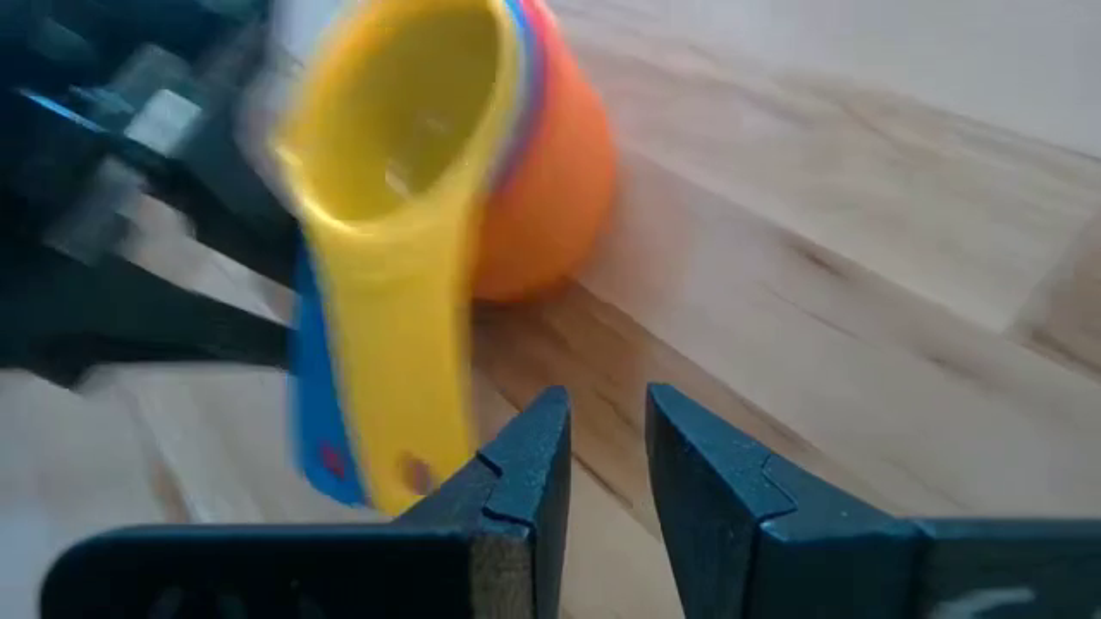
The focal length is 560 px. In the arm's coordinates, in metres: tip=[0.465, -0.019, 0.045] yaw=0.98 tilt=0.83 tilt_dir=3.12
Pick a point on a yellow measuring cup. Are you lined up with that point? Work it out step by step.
Yellow measuring cup: pixel (391, 136)
Going straight down, the gripper lands at: (695, 429)
Offset right in the image ~ -0.071 m
Offset up in the image ~ 0.086 m
Image right, in the arm's axes = (cos(yaw), sin(yaw)) = (cos(0.98), sin(0.98)) = (0.557, 0.830)
Image up, in the arm's axes = (-sin(yaw), cos(yaw)) = (-0.830, 0.557)
Move = offset right * image right + offset up * image up = -0.071 * (0.557, 0.830) + 0.086 * (-0.830, 0.557) = (-0.111, -0.011) m
Goal = tip + move = (0.465, -0.019) + (-0.111, -0.011) = (0.354, -0.030) m
Distance to move = sqrt((-0.111)**2 + (-0.011)**2) = 0.112 m
Lined up (within 0.02 m)? 0.112 >= 0.02, so no
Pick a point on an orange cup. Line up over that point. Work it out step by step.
Orange cup: pixel (547, 207)
Going straight down, the gripper lands at: (695, 429)
Offset right in the image ~ -0.023 m
Offset up in the image ~ 0.054 m
Image right, in the arm's axes = (cos(yaw), sin(yaw)) = (cos(0.98), sin(0.98)) = (0.557, 0.830)
Image up, in the arm's axes = (-sin(yaw), cos(yaw)) = (-0.830, 0.557)
Move = offset right * image right + offset up * image up = -0.023 * (0.557, 0.830) + 0.054 * (-0.830, 0.557) = (-0.058, 0.011) m
Goal = tip + move = (0.465, -0.019) + (-0.058, 0.011) = (0.407, -0.008) m
Distance to move = sqrt((-0.058)**2 + 0.011**2) = 0.059 m
Already lined up (within 0.02 m)? 0.059 >= 0.02, so no
